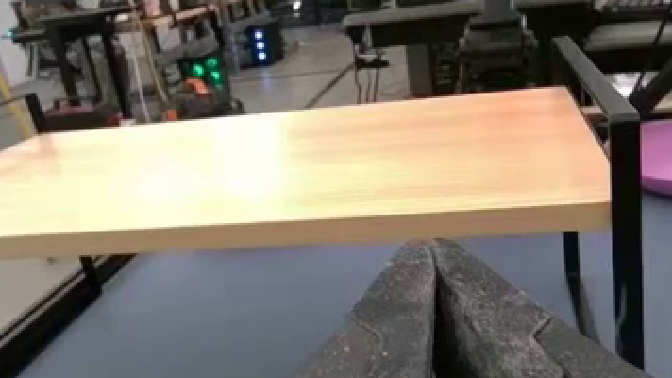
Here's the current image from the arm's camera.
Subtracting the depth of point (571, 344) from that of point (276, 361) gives 345mm.
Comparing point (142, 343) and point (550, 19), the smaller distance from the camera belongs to point (142, 343).
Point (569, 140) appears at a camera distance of 291mm.
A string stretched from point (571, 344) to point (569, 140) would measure 245mm.
